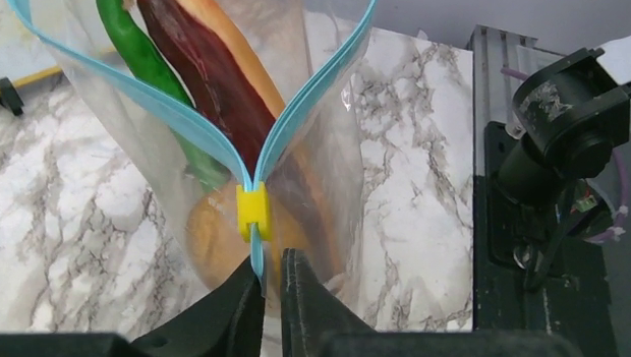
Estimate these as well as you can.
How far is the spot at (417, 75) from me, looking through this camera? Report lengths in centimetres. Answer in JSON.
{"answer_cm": 59.0}
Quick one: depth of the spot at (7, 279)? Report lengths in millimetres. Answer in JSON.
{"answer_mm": 332}
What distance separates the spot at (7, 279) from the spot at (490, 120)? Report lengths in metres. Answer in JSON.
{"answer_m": 0.527}
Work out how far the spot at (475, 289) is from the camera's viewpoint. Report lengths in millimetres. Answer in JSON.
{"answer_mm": 396}
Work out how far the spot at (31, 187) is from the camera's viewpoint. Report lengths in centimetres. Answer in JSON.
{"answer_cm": 38.9}
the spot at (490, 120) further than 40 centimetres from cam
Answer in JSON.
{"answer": true}
